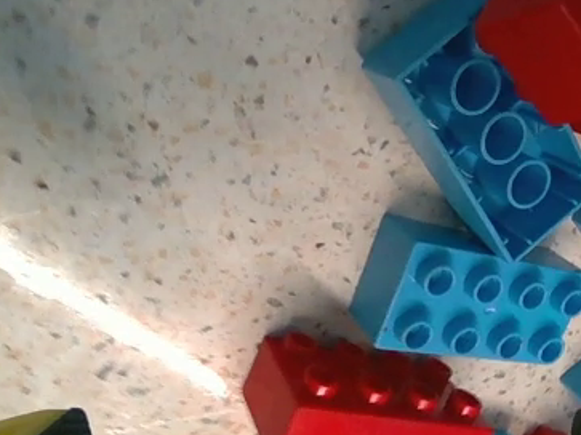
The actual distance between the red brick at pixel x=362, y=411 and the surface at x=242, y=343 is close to 1.5 inches.
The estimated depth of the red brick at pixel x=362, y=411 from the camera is 6.1 inches.
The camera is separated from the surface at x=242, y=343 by 6.8 inches.
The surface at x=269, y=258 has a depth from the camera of 6.5 inches.
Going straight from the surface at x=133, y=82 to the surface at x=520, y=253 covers 4.1 inches.
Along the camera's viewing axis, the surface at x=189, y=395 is 6.9 inches out.
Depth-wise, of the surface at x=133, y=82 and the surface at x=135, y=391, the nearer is the surface at x=133, y=82.
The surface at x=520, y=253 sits 6.3 inches from the camera.
